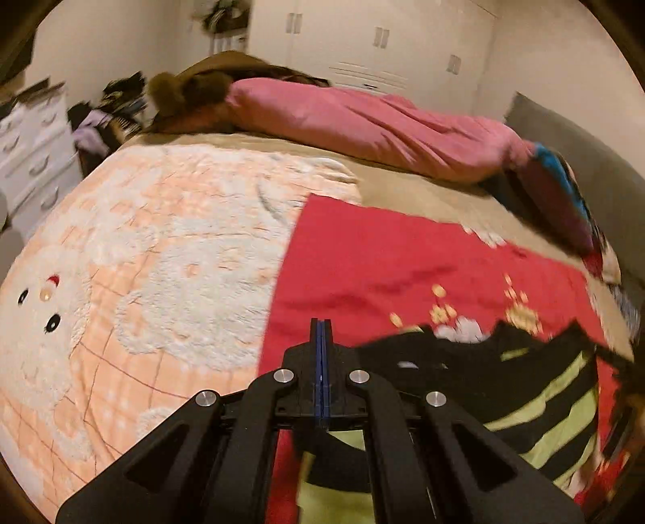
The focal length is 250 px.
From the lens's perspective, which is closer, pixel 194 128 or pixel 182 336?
pixel 182 336

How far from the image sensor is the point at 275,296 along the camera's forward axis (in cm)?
25.3

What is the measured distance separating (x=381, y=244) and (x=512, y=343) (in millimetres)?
237

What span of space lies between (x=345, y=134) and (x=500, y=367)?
59.4 centimetres

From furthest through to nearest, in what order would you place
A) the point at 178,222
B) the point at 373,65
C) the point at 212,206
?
the point at 373,65 > the point at 212,206 > the point at 178,222

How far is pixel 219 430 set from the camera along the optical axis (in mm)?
61

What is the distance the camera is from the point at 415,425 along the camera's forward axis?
65 mm

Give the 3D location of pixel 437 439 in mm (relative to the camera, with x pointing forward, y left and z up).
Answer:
(51, -33, -49)

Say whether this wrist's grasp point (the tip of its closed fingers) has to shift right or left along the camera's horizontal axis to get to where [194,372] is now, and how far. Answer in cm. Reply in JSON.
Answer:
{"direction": "left", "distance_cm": 11.7}

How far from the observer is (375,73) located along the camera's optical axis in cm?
176.9

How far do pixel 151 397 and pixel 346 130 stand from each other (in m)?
0.655

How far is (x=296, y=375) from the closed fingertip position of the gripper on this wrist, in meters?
0.051

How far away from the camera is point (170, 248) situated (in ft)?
0.951

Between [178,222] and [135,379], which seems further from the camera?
[178,222]

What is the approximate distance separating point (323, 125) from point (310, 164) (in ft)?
0.503

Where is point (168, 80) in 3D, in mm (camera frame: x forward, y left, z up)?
(459, 436, 534)

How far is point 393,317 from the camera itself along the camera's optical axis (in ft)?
0.867

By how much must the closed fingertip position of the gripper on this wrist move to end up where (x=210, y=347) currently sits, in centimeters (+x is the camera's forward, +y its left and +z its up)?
(8.5, 10.7, -4.4)

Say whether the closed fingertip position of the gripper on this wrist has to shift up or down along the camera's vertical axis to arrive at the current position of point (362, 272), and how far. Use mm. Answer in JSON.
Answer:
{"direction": "up", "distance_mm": 27}

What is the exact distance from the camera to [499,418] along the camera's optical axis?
18.2 cm

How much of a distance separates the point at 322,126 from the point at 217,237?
1.432 feet

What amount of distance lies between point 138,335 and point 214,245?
154mm

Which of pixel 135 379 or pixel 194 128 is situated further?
pixel 194 128

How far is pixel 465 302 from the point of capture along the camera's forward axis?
0.299m

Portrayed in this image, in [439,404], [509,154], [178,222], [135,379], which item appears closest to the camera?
[439,404]

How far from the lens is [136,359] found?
7.25 inches

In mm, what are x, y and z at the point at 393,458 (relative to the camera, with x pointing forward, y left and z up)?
(45, -18, -47)
